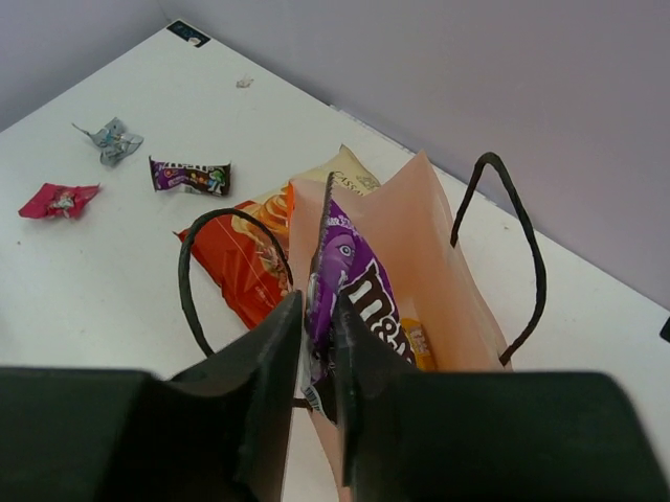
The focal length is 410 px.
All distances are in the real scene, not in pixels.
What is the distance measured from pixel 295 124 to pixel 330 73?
96mm

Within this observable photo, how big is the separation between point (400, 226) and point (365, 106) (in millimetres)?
383

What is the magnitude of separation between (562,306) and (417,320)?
0.628 ft

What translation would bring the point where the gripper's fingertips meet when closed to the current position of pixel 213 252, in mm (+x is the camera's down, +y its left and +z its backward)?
(-22, 130, -308)

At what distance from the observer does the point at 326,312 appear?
0.133 m

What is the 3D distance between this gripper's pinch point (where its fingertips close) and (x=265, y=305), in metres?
0.308

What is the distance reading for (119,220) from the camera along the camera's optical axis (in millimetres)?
608

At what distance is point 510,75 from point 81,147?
669 mm

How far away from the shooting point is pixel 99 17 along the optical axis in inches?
30.62

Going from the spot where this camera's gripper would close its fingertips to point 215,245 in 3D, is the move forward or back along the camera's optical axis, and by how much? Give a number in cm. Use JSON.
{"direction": "forward", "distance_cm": 30.9}

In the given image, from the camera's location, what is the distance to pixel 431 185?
0.905ft

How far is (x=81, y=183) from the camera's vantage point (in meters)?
0.650

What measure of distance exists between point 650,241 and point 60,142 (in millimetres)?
877

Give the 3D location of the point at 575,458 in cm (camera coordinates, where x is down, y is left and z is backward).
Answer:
(1.5, -1.8, -3.0)

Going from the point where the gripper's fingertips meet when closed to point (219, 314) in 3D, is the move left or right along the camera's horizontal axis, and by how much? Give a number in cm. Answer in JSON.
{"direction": "left", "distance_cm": 14.2}

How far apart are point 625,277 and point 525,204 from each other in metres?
0.147

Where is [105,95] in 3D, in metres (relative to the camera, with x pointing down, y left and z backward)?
(-0.299, 0.426, -0.750)

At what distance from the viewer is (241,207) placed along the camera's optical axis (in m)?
0.489

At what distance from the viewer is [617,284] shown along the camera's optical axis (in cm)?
50.0

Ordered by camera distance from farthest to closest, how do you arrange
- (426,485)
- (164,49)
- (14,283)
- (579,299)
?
(164,49), (14,283), (579,299), (426,485)

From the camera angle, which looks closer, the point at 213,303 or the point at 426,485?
the point at 426,485

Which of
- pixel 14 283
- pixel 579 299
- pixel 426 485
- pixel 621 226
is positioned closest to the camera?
pixel 426 485

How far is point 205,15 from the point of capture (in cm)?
77.7

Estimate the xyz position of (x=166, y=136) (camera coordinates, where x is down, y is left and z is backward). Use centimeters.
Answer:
(-20.3, 28.3, -68.4)

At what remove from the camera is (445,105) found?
0.519m

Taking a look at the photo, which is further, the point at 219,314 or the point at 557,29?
the point at 219,314

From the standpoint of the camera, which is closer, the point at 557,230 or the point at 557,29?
the point at 557,29
